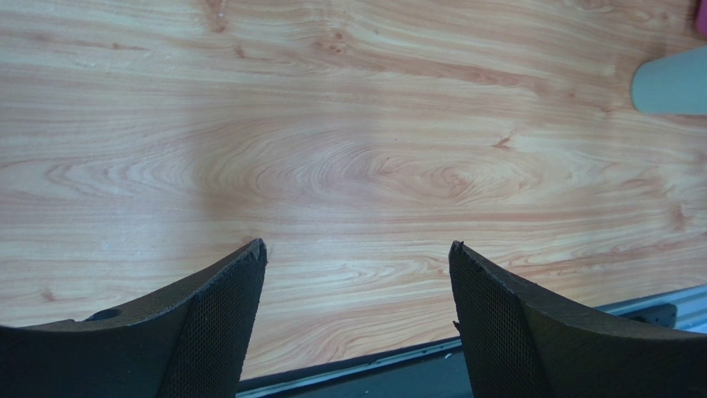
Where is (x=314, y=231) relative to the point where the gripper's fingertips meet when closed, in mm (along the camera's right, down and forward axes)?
(-36, 5, 151)

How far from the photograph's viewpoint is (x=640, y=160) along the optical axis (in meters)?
0.460

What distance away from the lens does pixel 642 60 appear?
0.433 meters

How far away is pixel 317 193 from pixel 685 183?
54.2cm

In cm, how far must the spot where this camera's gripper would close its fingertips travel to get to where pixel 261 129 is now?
16.1

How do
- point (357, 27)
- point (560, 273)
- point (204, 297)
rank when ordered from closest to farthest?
1. point (204, 297)
2. point (357, 27)
3. point (560, 273)

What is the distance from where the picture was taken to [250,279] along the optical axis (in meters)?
0.126

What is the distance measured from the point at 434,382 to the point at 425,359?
30mm

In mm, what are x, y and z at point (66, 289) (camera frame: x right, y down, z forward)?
(-196, 58, 238)

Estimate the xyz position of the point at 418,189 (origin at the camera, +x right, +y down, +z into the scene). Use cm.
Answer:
(5.6, -1.2, 33.4)

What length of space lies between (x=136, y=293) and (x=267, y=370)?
12.1 cm

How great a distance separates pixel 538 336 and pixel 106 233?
0.268 meters

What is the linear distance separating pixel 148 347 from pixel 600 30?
504 mm

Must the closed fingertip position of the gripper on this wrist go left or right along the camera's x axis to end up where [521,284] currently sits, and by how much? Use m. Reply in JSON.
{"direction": "right", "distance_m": 0.045}

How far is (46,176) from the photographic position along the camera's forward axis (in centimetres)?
22.5

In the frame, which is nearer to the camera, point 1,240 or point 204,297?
point 204,297

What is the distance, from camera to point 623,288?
484 mm

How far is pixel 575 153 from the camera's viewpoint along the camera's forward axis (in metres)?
0.410

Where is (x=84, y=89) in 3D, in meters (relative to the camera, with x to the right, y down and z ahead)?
(-0.175, -0.072, 0.226)

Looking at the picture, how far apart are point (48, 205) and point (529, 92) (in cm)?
41.9

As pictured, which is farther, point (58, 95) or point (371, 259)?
point (371, 259)

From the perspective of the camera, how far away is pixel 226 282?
4.06 inches

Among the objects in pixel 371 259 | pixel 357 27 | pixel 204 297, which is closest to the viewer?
pixel 204 297

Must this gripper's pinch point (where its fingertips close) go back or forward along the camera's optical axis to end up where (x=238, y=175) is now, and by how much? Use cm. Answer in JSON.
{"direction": "forward", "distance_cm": 12.1}

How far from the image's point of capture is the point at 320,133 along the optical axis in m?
0.290

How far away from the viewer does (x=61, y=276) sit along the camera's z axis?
235 mm

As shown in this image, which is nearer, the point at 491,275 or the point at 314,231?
the point at 491,275
